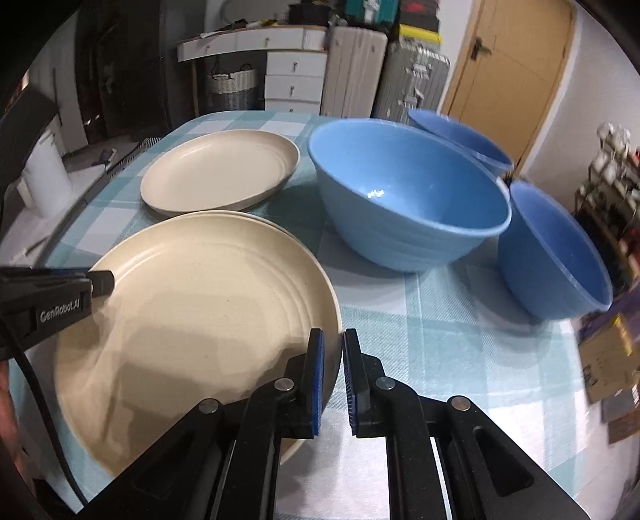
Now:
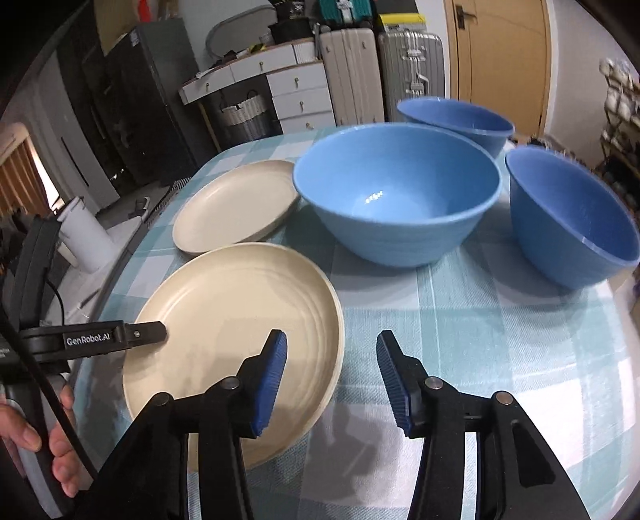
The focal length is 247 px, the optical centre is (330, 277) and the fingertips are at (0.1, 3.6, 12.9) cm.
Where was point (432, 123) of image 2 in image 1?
[445, 138]
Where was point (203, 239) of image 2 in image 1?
[173, 197]
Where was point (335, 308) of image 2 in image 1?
[332, 298]
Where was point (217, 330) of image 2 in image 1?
[177, 302]
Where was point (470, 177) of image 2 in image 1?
[477, 200]
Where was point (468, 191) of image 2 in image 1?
[473, 213]
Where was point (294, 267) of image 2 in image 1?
[280, 247]
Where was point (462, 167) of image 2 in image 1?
[470, 188]
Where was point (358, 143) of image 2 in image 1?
[375, 135]
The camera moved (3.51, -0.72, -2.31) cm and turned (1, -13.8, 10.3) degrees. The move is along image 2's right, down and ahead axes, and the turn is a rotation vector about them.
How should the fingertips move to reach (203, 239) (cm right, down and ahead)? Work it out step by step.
In image 1: (173, 197)
Lens distortion: too large to triangulate
Depth: about 28.6 cm
Right of the camera: about -16.6 cm
Down from the camera: about -4.9 cm
Offset = (right, down, depth) - fingertips = (-16.6, -4.9, 28.6) - (0.1, 3.6, 12.9) = (-16.7, -8.5, 15.7) cm
Is that point where the fingertips would close? no
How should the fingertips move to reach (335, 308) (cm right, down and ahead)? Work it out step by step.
In image 1: (332, 298)
Lens distortion: small
With the camera's turn undone = (332, 298) rotated by (-1, 13.8, -10.3) degrees = (397, 297)
Parallax in x = 397 - 335 = 62 px
Pixels from centre = 397 - 330 = 67 px
Depth = (focal length * move right - pixels from centre * move ahead) / parallax = (247 * 3.51 - 67 * (-2.31)) / 62 = (866.97 - (-154.77)) / 62 = 1021.74 / 62 = 16.5 cm
Right of the camera = (x - centre x) * depth / focal length = (335 - 330) * 16.5 / 247 = 0.3 cm
Down from the camera = (y - centre y) * depth / focal length = (308 - 277) * 16.5 / 247 = 2.1 cm
Offset = (right, down, depth) - fingertips = (0.3, 2.1, 16.5) - (0.1, 3.6, 12.9) = (0.2, -1.5, 3.6) cm
Is that point where the fingertips would close? no
